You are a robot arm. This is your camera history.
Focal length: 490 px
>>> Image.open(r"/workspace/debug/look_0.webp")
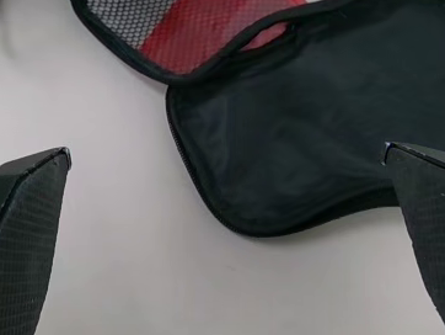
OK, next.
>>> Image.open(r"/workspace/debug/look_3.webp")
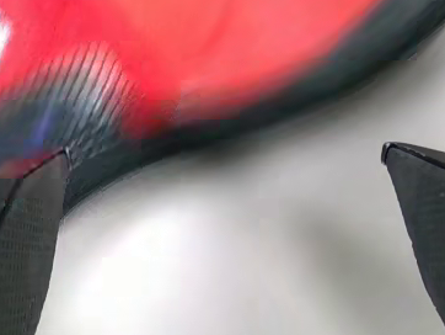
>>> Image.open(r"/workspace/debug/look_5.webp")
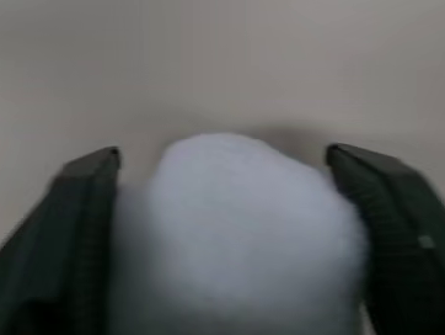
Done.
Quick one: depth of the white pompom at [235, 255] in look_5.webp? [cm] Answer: Along the camera's viewing axis, the white pompom at [235, 255] in look_5.webp is 7.7 centimeters out.
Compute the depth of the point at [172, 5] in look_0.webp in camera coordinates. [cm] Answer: In camera coordinates, the point at [172, 5] in look_0.webp has a depth of 31.1 centimeters.
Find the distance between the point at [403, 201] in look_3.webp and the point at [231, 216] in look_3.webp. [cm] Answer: Straight-line distance, the point at [403, 201] in look_3.webp to the point at [231, 216] in look_3.webp: 6.2 centimeters.
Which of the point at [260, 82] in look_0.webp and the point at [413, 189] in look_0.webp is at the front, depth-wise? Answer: Of the point at [260, 82] in look_0.webp and the point at [413, 189] in look_0.webp, nearest the camera position is the point at [413, 189] in look_0.webp.
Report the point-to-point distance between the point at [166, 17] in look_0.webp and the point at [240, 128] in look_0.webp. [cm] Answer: Taking depth into account, the point at [166, 17] in look_0.webp and the point at [240, 128] in look_0.webp are 8.9 centimeters apart.
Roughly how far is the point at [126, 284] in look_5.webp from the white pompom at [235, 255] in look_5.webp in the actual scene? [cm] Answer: As the crow flies, the point at [126, 284] in look_5.webp to the white pompom at [235, 255] in look_5.webp is 1.8 centimeters.
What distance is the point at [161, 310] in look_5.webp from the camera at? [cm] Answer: The point at [161, 310] in look_5.webp is at a depth of 7.5 centimeters.
